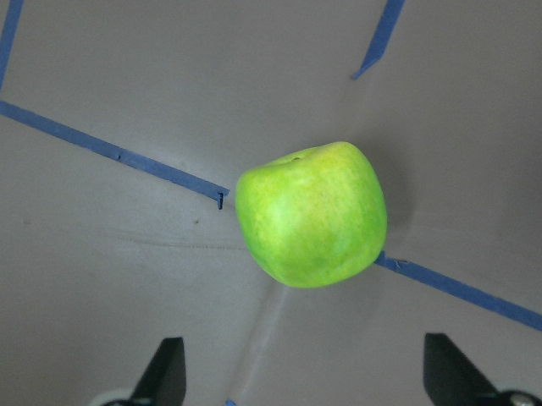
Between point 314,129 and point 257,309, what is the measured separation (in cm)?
12.8

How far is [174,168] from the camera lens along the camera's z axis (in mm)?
269

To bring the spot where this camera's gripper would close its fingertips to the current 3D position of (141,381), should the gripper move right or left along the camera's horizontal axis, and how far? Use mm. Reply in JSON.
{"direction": "left", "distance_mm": 50}

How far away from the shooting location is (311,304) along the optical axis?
0.870ft

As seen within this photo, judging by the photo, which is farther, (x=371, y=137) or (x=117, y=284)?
(x=117, y=284)

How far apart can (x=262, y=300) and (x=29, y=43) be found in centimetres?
24.3

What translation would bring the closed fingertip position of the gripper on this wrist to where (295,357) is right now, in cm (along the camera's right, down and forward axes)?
(0.4, 4.9, 11.1)

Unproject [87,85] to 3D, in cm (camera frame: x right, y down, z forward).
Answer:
(-12.8, -8.2, 27.2)

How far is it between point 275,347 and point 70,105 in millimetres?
221

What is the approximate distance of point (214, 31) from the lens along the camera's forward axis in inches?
10.07

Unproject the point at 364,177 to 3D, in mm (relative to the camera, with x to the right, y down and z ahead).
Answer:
(45, -13, 193)

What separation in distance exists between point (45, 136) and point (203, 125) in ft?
0.386

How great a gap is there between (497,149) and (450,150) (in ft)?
0.089

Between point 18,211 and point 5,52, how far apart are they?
0.114 meters

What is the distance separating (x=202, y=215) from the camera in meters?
0.270

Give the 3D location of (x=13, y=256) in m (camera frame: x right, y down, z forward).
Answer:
(-0.195, 0.040, 0.294)

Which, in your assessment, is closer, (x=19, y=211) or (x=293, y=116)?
(x=293, y=116)

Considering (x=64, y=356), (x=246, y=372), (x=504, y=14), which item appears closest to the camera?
(x=504, y=14)

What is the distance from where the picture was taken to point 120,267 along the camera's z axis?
283 mm

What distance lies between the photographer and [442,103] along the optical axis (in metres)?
0.241

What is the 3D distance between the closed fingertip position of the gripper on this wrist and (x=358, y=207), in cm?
6.9

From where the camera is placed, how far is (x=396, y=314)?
0.845 ft

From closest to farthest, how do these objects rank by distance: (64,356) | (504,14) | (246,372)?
1. (504,14)
2. (246,372)
3. (64,356)

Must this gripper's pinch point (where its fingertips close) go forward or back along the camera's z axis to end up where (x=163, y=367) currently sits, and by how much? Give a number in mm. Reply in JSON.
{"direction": "back", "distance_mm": 37}

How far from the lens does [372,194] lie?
0.193 meters

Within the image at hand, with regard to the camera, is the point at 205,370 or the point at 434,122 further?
the point at 205,370

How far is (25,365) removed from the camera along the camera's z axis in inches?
11.93
